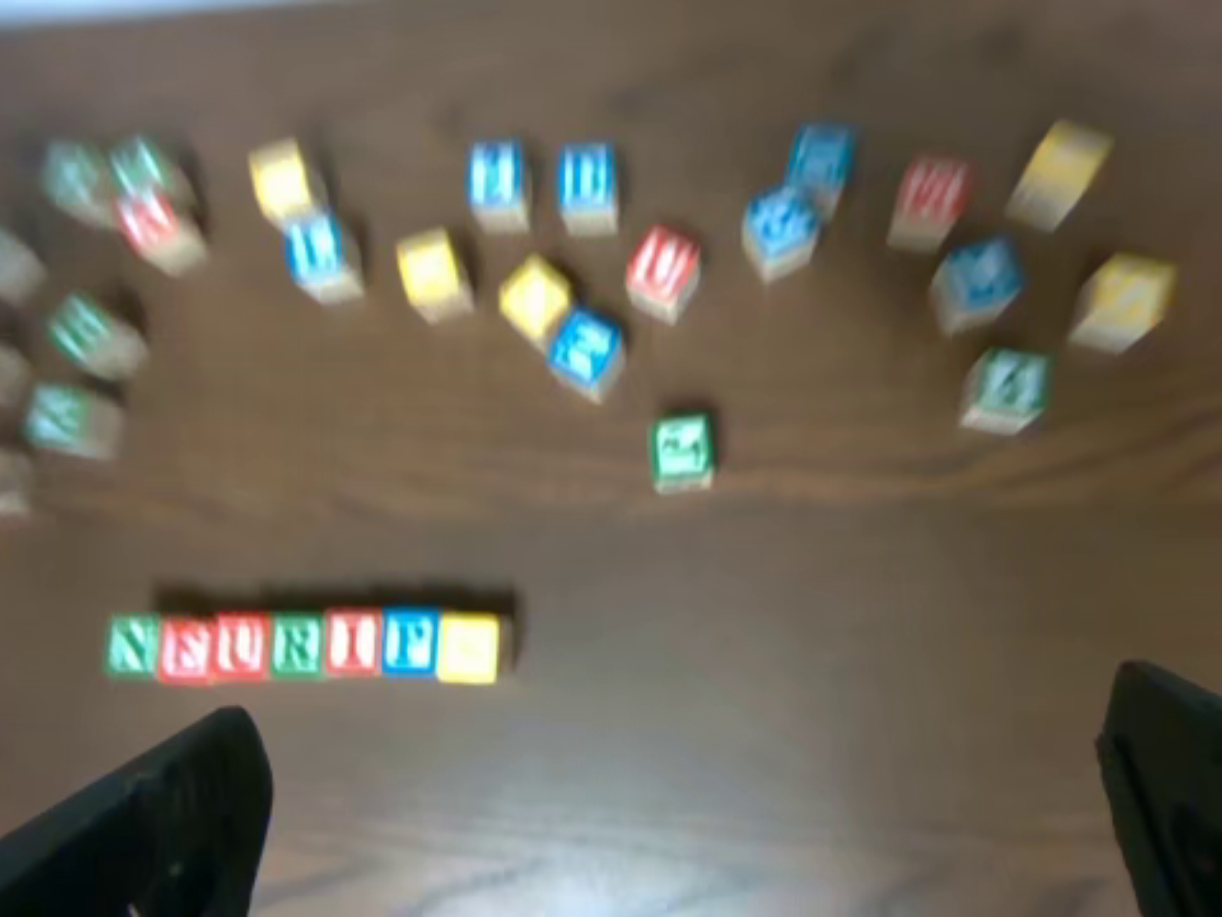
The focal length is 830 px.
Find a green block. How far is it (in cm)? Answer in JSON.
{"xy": [133, 627], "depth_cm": 43.2}
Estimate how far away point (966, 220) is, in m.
0.461
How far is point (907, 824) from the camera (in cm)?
40.1
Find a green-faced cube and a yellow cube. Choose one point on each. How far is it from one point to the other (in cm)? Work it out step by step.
Green-faced cube: at (1009, 380), depth ≈ 41.1 cm
Yellow cube: at (533, 289), depth ≈ 44.6 cm
Difference in the image plane ≈ 24.8 cm
Depth difference = 44.6 - 41.1 = 3.5 cm
Total distance = √(difference in the image plane² + depth difference²) = √(24.8² + 3.5²) = 25.0 cm
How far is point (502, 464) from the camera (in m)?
0.460
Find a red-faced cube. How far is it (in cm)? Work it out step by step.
Position in the image: (352, 622)
Edge pixels: (353, 610), (353, 676)
Span in pixels = 676 - 610 = 66 px
Actual span ≈ 3.3 cm
Distance = focal length × actual span / span in pixels = 830 × 3.3 / 66 = 41.5 cm
